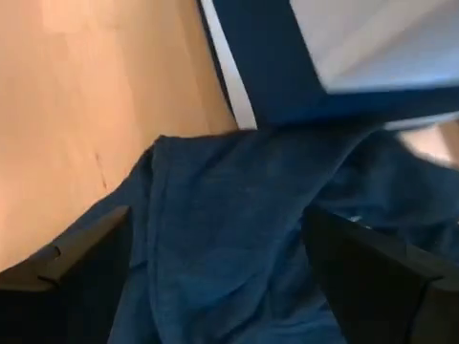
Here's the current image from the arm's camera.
Still short of the garment at (x=218, y=238) after the jaws advance 6 cm straight ahead?
(A) Yes
(B) No
B
To point the jaws dead-on at the garment at (x=218, y=238), how much should they move horizontally and vertically in the gripper's own frame?
(A) 0.4 cm right; 2.5 cm up
(B) 0.4 cm right; 2.5 cm down
B
